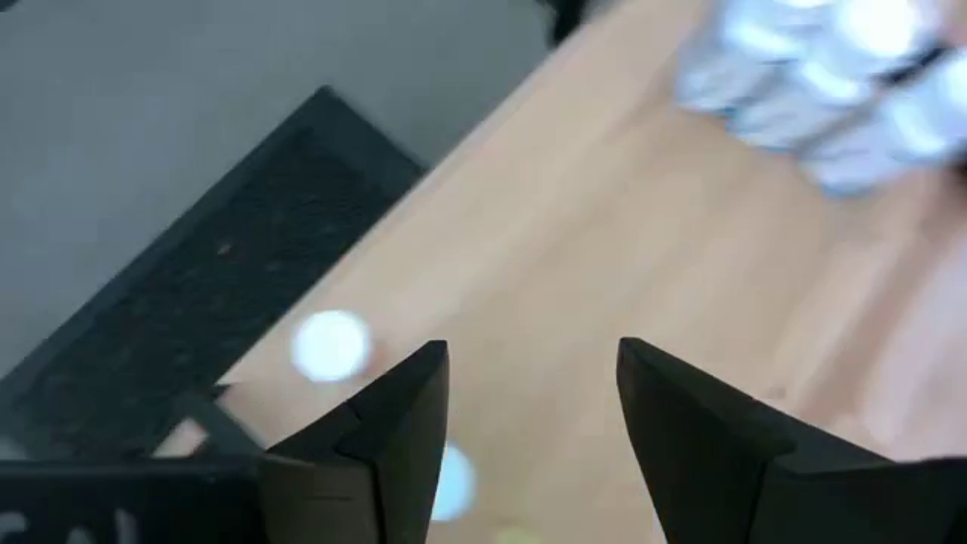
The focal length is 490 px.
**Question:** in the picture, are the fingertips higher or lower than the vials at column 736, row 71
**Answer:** The fingertips are lower in the picture.

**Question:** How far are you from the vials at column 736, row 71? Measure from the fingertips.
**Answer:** The vials at column 736, row 71 is 22.7 centimetres away.

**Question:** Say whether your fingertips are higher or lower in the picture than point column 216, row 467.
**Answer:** The fingertips are higher in the picture.

